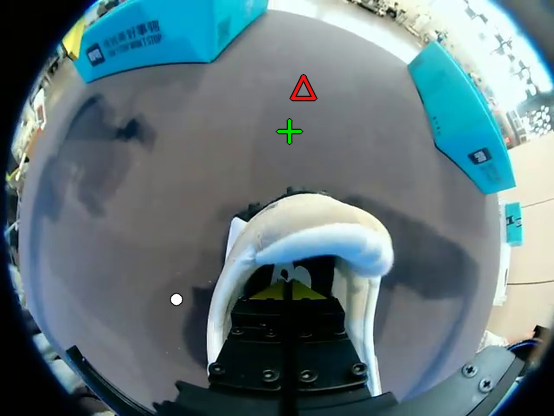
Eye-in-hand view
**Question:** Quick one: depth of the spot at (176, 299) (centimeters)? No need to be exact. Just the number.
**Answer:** 13

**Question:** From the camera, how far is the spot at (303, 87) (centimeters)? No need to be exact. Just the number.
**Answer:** 20

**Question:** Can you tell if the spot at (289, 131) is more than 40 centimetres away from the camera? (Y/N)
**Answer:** N

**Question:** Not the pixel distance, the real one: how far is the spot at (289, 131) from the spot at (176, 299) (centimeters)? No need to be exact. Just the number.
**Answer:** 20

